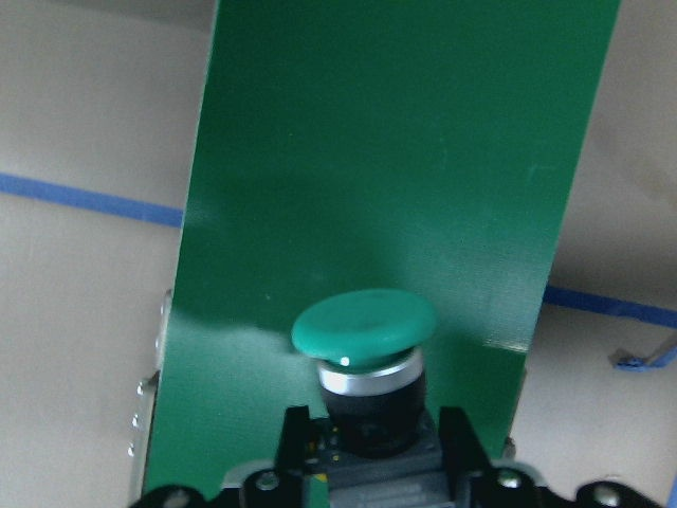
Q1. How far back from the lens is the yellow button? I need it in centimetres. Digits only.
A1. Not in frame

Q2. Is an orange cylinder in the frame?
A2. No

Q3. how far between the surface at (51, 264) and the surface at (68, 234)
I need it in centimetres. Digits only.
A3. 1.9

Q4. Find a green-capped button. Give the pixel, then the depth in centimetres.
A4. (362, 325), 14.5 centimetres

